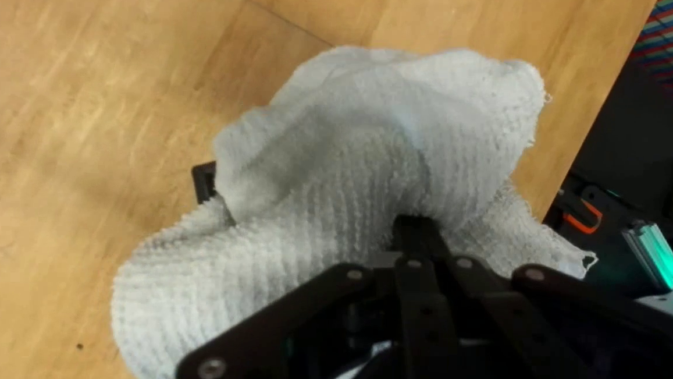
<question>Determine whether pixel (240,1) is positioned at a distance of less than 10 cm from the camera.</question>
<answer>No</answer>
<question>Is pixel (358,315) or is pixel (478,151) the farther one from the camera?</question>
<answer>pixel (478,151)</answer>
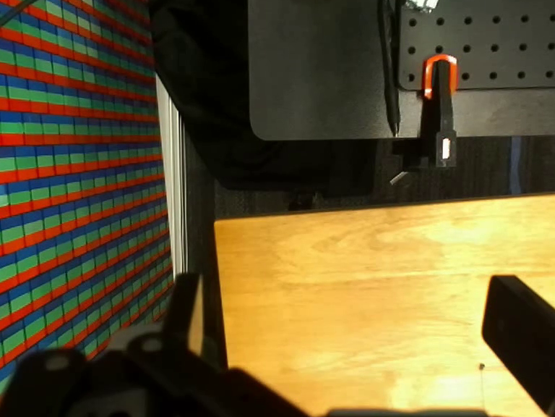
<question>Determine whether pixel (366,45) is positioned at a distance of less than 100 cm from the camera.</question>
<answer>Yes</answer>
<question>Is pixel (476,5) or is pixel (50,158) the farther one from the camera?</question>
<answer>pixel (50,158)</answer>
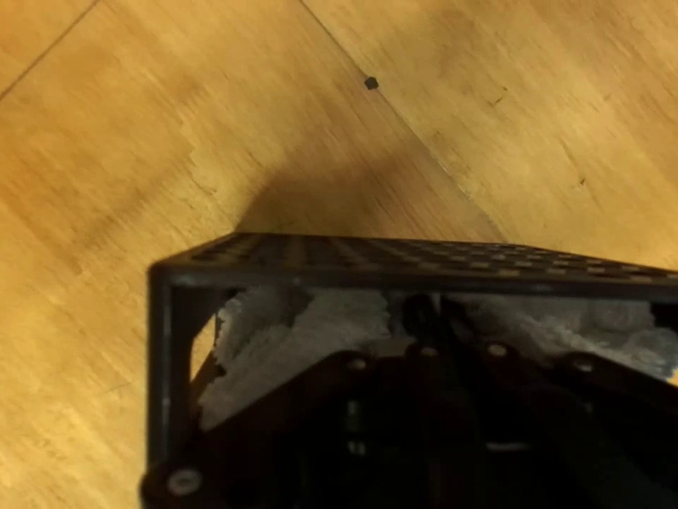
<question>Determine whether pixel (59,417) is positioned at a distance of less than 10 cm from the camera.</question>
<answer>No</answer>
<question>Is pixel (597,384) or is pixel (597,32) the farther one from the camera?</question>
<answer>pixel (597,32)</answer>
